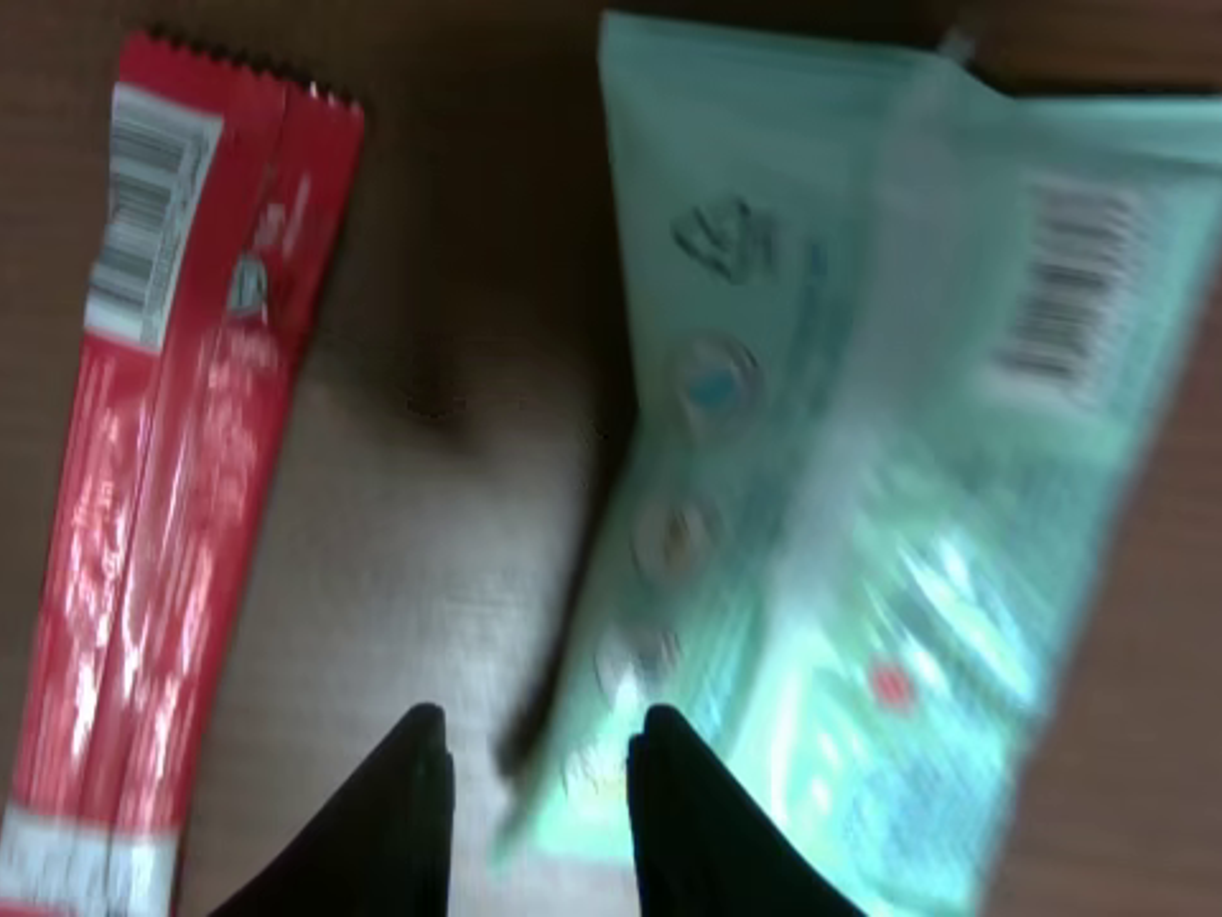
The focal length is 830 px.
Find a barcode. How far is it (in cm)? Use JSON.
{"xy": [161, 136], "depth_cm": 11.1}
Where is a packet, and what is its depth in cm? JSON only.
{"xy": [925, 245], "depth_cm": 9.7}
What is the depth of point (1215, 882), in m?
0.15
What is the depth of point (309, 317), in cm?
12.1
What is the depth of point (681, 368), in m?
0.10
